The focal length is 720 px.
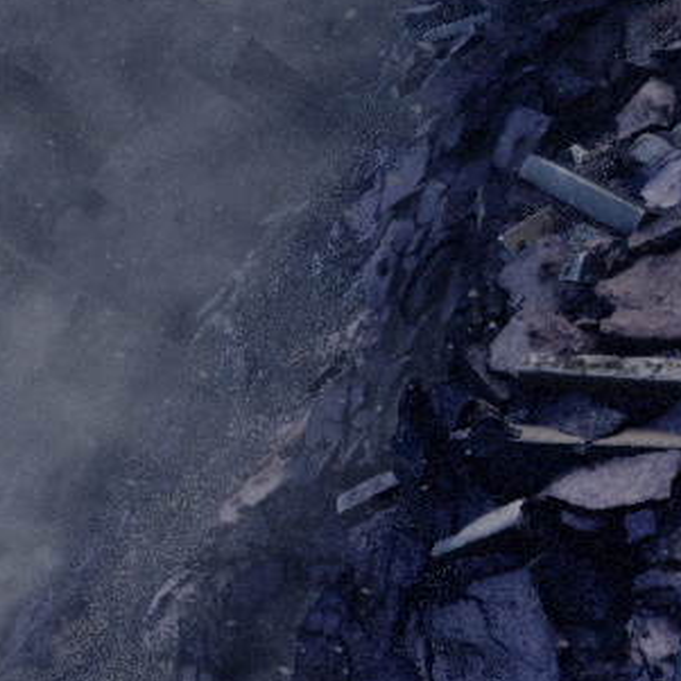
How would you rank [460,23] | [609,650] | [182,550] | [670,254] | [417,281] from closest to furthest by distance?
[609,650], [670,254], [417,281], [182,550], [460,23]

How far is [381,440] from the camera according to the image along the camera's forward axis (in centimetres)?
563

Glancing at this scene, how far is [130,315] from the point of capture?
11.3 meters

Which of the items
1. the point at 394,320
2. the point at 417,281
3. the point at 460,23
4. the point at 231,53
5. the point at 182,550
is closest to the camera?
the point at 417,281

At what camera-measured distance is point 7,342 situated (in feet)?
34.7

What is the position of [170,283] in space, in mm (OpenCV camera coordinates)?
(-2792, -923, 11504)

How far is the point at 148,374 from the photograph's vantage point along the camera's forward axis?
1014 cm

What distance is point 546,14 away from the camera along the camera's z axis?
22.9 ft

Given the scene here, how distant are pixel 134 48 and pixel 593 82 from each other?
7.06 m

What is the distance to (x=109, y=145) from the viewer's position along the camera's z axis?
36.1 feet

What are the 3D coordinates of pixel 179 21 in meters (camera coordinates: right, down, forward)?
(-2.24, -4.38, 9.70)

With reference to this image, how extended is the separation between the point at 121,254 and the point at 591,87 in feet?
24.2

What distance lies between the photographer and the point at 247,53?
9944 millimetres

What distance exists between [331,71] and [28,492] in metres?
8.45

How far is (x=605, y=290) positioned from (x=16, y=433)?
921 centimetres

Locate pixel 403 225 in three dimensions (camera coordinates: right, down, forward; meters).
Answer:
(0.60, -1.16, 7.33)

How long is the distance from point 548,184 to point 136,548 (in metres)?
6.04

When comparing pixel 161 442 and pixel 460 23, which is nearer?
pixel 460 23

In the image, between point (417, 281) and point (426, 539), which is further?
point (417, 281)

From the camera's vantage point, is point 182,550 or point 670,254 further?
point 182,550

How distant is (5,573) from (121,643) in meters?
4.57

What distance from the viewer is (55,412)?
1110cm

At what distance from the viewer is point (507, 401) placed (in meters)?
4.96
